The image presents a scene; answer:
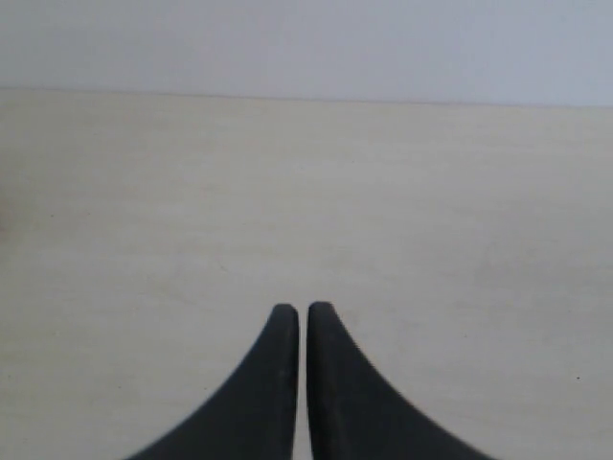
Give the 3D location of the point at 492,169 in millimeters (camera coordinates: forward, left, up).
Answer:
(516, -204, 46)

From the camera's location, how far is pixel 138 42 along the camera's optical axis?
2.126 ft

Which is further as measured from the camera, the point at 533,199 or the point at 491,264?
the point at 533,199

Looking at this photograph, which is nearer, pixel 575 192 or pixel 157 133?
pixel 575 192

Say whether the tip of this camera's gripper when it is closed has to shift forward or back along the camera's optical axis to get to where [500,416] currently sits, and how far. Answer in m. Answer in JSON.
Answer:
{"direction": "forward", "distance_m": 0.166}

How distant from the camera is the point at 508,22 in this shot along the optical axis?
0.582 metres

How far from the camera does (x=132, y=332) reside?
341mm

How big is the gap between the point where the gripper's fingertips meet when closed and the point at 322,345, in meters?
0.028

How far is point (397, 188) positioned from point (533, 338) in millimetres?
201

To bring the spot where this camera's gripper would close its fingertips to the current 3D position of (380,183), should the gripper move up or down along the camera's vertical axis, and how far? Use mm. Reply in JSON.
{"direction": "up", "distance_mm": 61}

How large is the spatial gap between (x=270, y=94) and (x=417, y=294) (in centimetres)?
40.8

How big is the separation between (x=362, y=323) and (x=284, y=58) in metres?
0.418

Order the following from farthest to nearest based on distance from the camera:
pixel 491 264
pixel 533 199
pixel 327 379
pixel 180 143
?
pixel 180 143, pixel 533 199, pixel 491 264, pixel 327 379

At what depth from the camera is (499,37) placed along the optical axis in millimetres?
594

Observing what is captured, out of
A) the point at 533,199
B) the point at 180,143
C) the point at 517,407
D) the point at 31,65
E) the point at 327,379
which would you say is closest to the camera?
the point at 327,379

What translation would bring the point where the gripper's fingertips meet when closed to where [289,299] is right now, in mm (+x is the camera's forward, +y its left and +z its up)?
(244, 11, -36)

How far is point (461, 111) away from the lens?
0.639m

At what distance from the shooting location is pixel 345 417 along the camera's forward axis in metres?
0.069

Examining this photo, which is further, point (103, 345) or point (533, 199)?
point (533, 199)

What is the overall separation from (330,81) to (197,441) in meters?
0.628

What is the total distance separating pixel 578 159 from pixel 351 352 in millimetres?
536

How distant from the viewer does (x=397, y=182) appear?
49.6 centimetres

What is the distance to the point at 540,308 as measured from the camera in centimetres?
35.5

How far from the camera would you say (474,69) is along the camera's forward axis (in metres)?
0.621

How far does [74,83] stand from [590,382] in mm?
716

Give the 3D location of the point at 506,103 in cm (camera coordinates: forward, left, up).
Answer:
(64.6, -27.3, 14.5)

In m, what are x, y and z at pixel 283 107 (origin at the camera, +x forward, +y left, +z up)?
(0.657, 0.031, 0.144)
